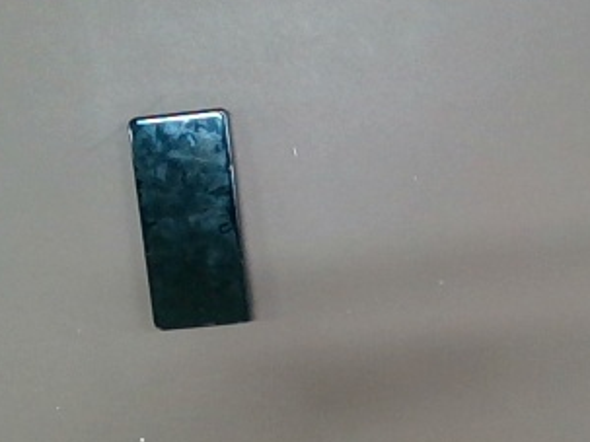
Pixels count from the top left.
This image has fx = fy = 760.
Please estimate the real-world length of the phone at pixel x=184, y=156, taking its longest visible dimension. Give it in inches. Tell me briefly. Approximately 6.2 in.
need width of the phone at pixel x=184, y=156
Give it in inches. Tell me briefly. Just about 2.9 in.
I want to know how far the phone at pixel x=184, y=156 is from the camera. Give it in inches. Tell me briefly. I'd say 21.5 in.
